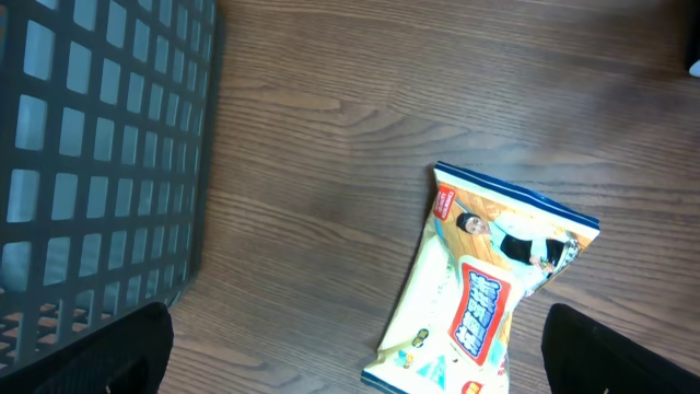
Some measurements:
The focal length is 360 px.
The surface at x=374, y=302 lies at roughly 357 mm from the camera.
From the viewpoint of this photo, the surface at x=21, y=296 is 179 mm away.
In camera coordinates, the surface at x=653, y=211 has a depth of 320 mm.
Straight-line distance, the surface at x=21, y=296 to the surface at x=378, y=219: 267 mm.
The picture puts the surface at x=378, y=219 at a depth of 359 mm.
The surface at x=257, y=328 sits 375 mm from the camera.
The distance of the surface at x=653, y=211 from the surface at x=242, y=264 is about 400 mm.
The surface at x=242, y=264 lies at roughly 379 mm from the camera.
